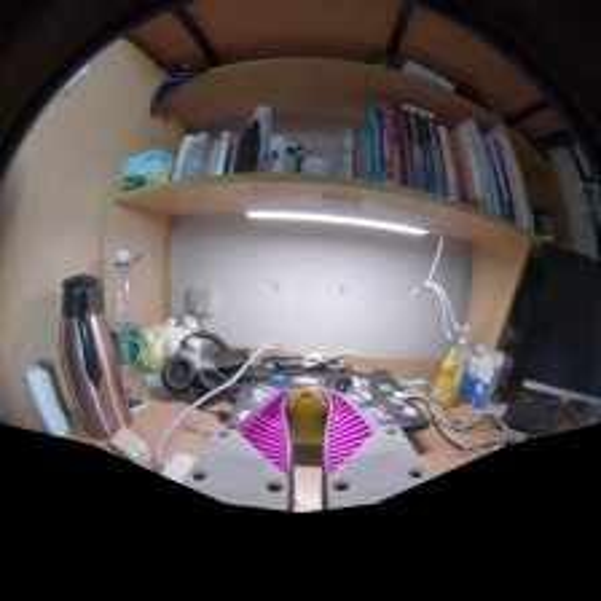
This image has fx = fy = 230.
* **the point at 309,288 depth (from camera):** 77 centimeters
* **nearest to cam (the point at 481,317|the point at 342,256):** The point at 481,317
* **est. distance the point at 309,288 to the point at 304,105:** 61 centimeters
* **the point at 454,344 depth:** 77 centimeters
* **the point at 304,105 z-depth:** 54 centimeters
* **the point at 342,256 to the point at 481,317 dist:** 49 centimeters
* **the point at 304,288 range from camera:** 77 centimeters
